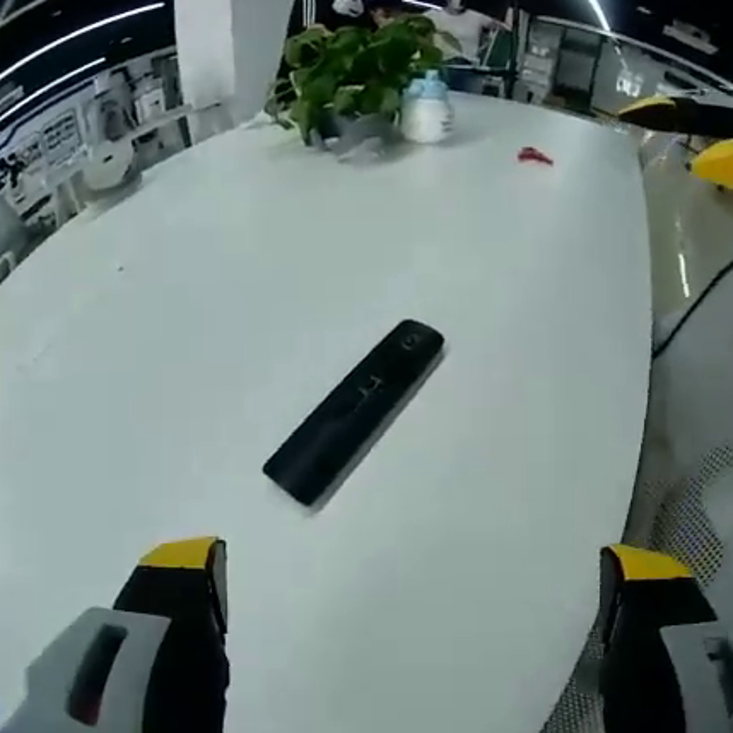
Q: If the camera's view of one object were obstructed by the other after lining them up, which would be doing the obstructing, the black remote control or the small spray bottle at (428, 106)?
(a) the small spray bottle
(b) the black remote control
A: (b) the black remote control
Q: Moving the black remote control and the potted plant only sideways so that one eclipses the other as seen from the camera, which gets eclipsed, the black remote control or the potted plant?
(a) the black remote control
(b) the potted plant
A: (b) the potted plant
